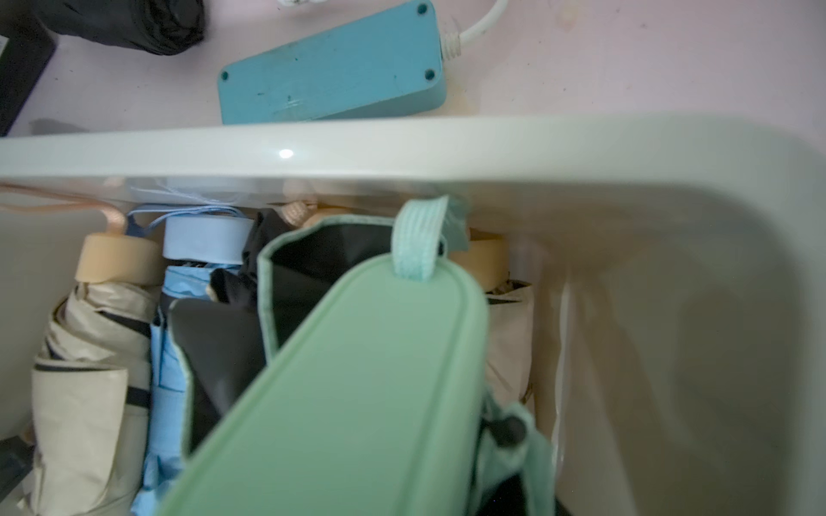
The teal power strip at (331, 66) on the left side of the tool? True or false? true
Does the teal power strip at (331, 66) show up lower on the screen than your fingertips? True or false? false
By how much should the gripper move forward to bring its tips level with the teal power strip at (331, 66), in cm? about 15.2 centimetres
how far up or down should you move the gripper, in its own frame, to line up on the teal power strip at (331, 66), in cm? 10.5 centimetres up
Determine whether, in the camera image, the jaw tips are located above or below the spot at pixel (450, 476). above
